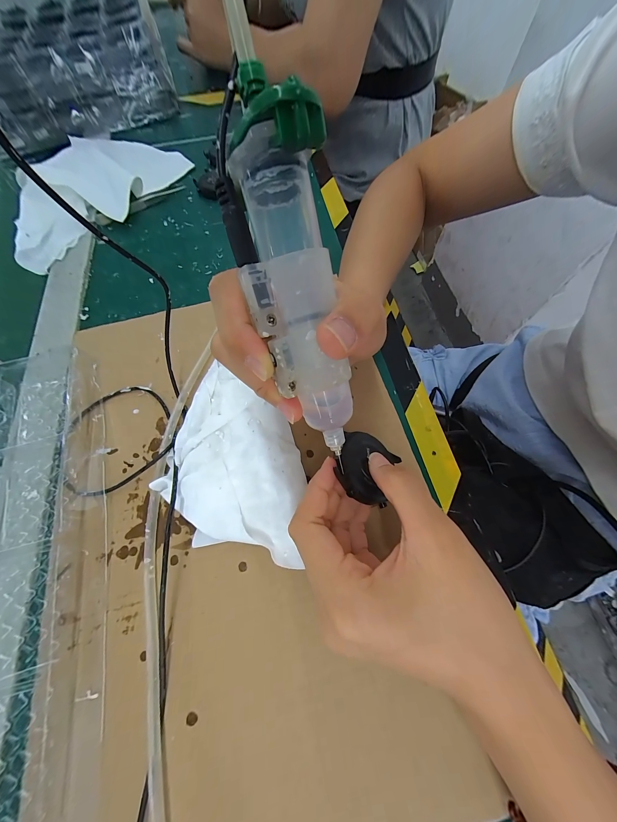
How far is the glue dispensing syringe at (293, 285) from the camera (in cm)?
10.2
